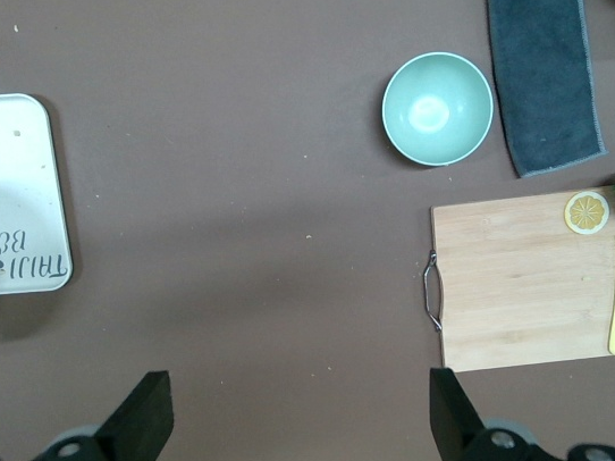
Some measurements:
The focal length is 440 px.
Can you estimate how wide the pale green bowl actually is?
I'd estimate 13.3 cm.
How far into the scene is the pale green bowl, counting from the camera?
About 56.3 cm.
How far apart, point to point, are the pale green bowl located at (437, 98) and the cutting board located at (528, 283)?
Roughly 28.0 cm in a straight line.
